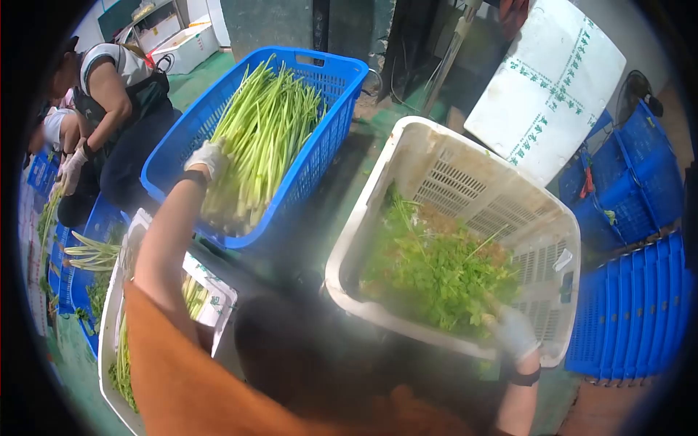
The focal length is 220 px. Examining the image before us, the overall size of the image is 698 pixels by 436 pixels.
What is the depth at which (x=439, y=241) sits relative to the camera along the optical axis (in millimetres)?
733

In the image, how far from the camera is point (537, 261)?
61.1 centimetres

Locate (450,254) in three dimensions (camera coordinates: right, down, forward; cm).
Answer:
(31.5, 12.6, 74.5)

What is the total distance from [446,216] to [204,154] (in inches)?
29.37

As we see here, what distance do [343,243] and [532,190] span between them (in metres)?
0.543

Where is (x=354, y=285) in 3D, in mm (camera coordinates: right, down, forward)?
(-23, 208, 679)

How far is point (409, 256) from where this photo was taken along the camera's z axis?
714 millimetres

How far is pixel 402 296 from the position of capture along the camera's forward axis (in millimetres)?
642

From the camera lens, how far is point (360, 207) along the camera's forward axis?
404 millimetres

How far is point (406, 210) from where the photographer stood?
79.5 cm

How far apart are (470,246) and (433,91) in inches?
22.73

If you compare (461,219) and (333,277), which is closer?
(333,277)

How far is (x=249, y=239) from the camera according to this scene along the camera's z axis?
338 millimetres

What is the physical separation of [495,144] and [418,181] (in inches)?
12.70

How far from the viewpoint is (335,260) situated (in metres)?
0.368

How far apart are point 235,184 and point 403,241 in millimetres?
544

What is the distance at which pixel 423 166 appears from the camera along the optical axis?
63.7cm

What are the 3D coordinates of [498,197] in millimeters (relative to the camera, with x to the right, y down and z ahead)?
(432, -69, 608)

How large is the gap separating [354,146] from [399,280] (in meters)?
0.563
